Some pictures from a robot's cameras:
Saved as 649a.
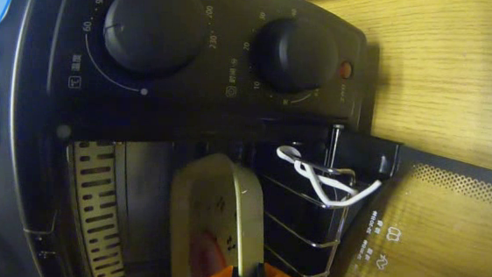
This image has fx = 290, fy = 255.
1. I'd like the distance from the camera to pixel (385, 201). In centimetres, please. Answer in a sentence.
That's 13.8 cm.
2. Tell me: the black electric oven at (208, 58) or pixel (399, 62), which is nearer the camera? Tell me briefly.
The black electric oven at (208, 58), I think.
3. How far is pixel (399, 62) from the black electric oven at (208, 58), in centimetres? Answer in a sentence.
I'd say 11.8 cm.
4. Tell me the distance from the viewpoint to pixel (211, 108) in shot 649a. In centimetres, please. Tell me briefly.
Roughly 11.0 cm.
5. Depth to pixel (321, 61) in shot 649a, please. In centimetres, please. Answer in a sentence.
That's 11.6 cm.
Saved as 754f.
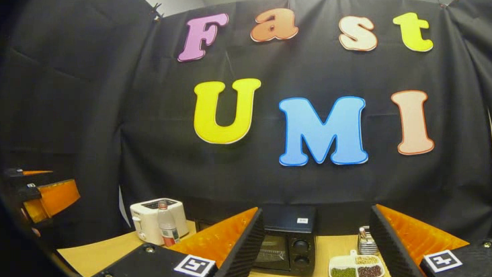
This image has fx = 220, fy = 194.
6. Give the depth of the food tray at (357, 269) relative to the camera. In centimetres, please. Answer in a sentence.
The food tray at (357, 269) sits about 44.1 cm away.
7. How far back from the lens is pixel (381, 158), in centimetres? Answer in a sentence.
It's about 67.5 cm away.
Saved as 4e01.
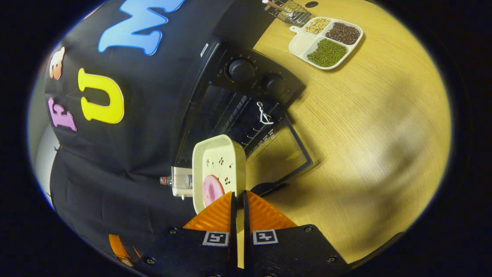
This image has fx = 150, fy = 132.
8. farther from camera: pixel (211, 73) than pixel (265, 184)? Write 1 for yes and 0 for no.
0
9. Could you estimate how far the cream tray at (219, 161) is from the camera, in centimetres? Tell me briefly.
Somewhere near 19.5 cm.
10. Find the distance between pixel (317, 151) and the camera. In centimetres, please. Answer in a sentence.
It's roughly 21.6 cm from the lens.
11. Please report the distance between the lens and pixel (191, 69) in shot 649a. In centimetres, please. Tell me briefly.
10.1 cm from the camera.
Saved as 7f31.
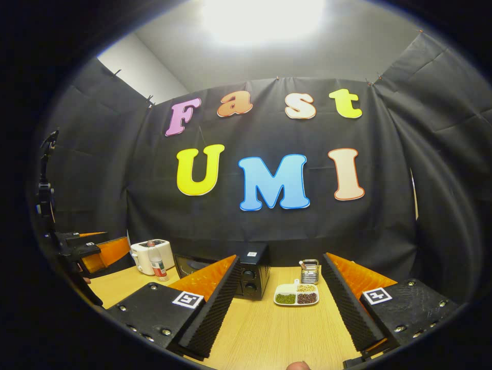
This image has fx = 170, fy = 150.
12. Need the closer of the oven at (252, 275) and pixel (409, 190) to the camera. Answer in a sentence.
The nearer one is the oven at (252, 275).
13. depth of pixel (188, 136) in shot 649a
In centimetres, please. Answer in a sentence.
I'd say 11.1 cm.
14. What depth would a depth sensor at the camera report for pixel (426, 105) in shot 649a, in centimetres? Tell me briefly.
Maybe 13.4 cm.
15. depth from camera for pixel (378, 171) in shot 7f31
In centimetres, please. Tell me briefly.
Somewhere near 63.8 cm.
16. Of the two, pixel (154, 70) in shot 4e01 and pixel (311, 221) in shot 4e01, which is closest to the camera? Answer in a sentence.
It looks like pixel (311, 221) in shot 4e01 is nearer.
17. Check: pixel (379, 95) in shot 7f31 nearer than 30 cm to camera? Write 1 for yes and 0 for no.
0
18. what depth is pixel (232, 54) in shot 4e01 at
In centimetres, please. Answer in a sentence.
That's 15.3 cm.
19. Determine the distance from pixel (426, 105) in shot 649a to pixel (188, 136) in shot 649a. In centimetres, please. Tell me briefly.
Best guess: 12.9 cm.
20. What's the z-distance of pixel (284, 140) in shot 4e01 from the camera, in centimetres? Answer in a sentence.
It's 23.9 cm away.
